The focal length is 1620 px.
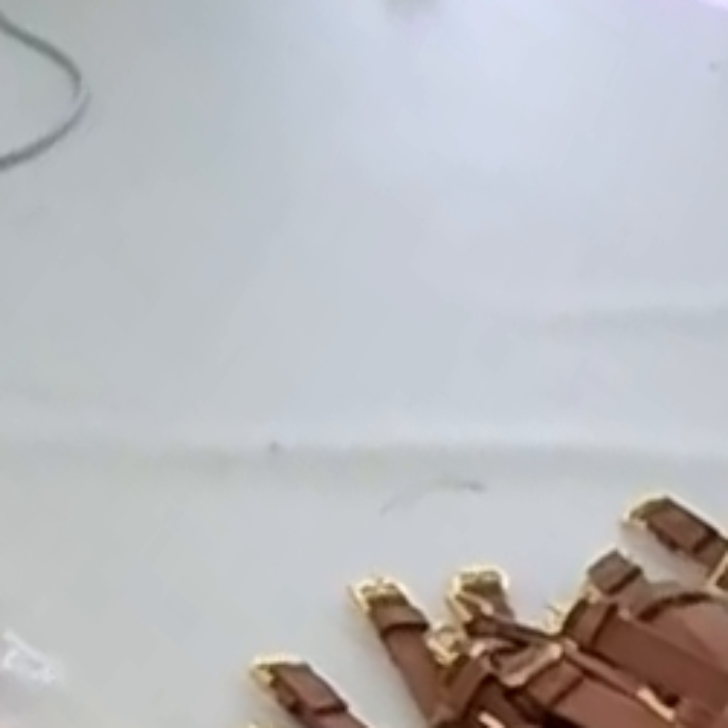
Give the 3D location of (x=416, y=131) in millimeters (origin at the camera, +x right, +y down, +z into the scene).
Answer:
(39, -174, 1211)

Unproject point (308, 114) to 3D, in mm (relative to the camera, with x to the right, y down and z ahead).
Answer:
(-40, -182, 1178)

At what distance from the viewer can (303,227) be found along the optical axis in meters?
1.128

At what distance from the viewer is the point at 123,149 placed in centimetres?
104.6

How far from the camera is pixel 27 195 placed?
37.99 inches

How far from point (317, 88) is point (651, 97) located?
24.5 cm

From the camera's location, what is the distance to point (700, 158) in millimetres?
1198

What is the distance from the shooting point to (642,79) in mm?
1205

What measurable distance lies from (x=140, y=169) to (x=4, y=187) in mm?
110

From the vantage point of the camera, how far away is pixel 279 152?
3.752 feet

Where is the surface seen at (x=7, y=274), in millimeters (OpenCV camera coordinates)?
(-202, -51, 910)

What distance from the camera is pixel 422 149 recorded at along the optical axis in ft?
3.954

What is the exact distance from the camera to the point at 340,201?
3.780 feet

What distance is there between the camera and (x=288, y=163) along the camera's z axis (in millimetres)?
1141
